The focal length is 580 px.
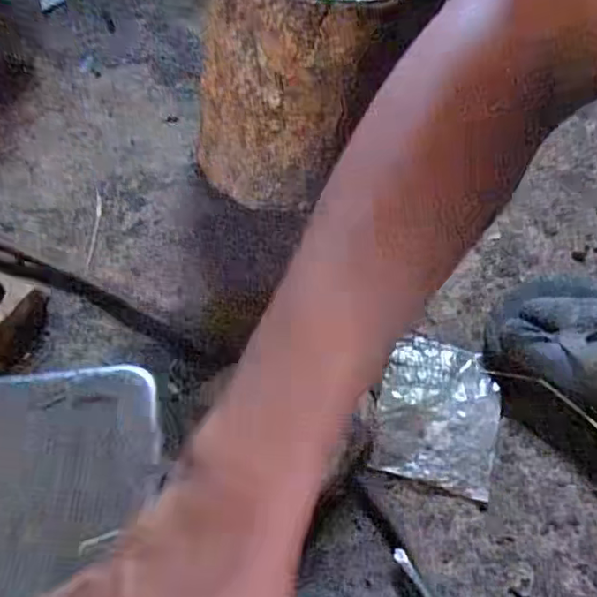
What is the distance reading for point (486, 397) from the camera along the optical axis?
0.43 meters

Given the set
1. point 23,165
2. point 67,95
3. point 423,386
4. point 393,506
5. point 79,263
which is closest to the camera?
point 393,506

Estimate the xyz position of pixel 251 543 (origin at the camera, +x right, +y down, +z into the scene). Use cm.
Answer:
(-1.9, 9.7, 22.7)

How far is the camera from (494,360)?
1.440 feet

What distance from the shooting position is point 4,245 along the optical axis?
1.629 ft

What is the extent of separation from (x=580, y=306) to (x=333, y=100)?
0.25m

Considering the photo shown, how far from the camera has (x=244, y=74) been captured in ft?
1.48

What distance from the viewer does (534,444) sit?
418 mm

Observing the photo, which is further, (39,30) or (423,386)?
(39,30)

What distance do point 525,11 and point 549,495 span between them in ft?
1.01

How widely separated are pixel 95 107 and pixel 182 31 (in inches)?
6.99

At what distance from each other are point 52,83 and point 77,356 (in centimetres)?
34.4

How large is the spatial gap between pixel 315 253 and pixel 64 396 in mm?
199

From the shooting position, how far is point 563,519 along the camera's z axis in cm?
38.8

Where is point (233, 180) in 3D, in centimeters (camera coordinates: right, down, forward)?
(-5.9, -10.8, 53.1)

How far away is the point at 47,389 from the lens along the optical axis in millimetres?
355

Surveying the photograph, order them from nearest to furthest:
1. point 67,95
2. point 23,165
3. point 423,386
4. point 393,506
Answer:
point 393,506, point 423,386, point 23,165, point 67,95

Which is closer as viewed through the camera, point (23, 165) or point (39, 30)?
point (23, 165)

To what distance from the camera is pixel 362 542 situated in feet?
1.22

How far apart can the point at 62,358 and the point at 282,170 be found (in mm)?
240

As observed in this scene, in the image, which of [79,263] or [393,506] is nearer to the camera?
[393,506]

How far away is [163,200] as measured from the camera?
1.797ft

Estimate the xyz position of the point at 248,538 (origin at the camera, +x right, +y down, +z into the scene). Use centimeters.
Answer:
(-2.0, 9.5, 22.7)
